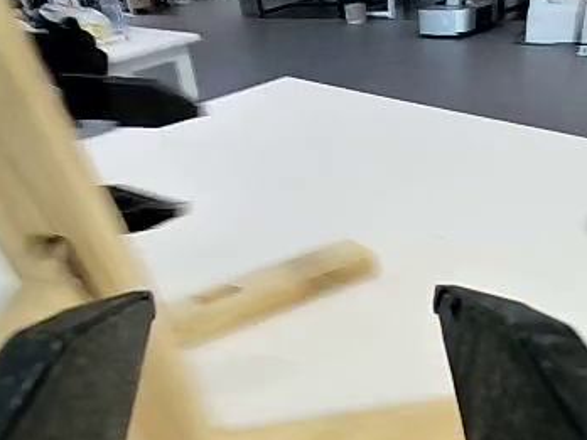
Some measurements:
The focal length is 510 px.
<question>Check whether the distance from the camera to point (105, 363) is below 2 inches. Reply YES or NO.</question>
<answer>NO.</answer>
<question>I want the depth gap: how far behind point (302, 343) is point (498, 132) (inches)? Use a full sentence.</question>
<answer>Relative to point (302, 343), point (498, 132) is further back by 7.9 inches.</answer>
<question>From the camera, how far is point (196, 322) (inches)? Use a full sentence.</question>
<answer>Measured from the camera, point (196, 322) is 12.6 inches away.</answer>
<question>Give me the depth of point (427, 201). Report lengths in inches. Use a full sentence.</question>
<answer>The range from the camera to point (427, 201) is 15.9 inches.</answer>
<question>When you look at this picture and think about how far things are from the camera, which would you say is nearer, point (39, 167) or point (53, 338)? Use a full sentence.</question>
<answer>From the camera's viewpoint, the closer of point (39, 167) and point (53, 338) is point (53, 338).</answer>
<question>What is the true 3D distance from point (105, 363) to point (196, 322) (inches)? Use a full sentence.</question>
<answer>Point (105, 363) and point (196, 322) sit about 9.7 inches from each other.</answer>
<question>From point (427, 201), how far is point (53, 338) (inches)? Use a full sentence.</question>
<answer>The real-world distance between point (427, 201) and point (53, 338) is approximately 14.3 inches.</answer>
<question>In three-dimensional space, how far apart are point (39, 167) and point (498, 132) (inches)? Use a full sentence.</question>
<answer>A string stretched from point (39, 167) to point (498, 132) would measure 17.1 inches.</answer>
